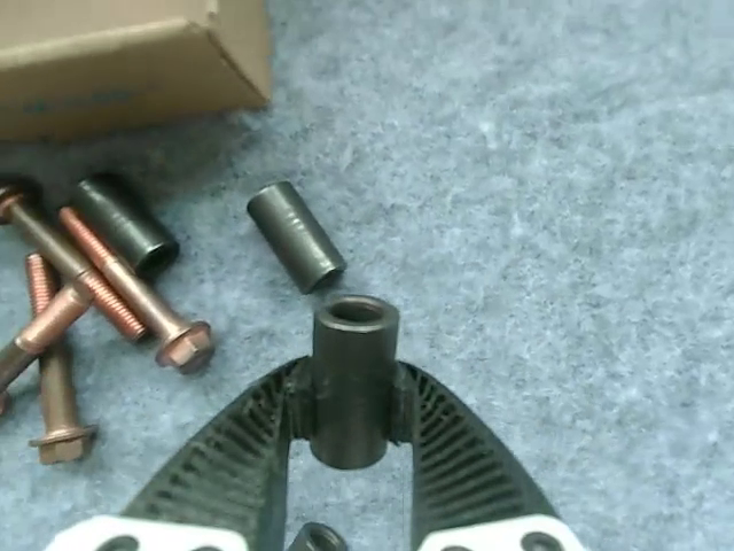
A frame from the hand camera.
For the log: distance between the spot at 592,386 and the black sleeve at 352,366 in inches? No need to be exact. 4
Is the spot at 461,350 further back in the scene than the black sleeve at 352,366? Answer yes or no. Yes.
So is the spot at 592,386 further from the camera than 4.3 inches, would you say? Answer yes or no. Yes.
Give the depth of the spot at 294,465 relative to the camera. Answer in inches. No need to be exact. 7
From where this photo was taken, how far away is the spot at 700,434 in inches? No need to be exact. 6
